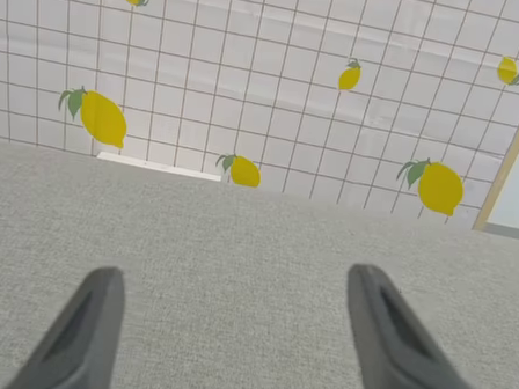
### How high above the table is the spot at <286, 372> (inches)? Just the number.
0.0

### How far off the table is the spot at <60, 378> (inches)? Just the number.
5.3

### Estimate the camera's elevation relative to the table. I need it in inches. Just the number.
7.8

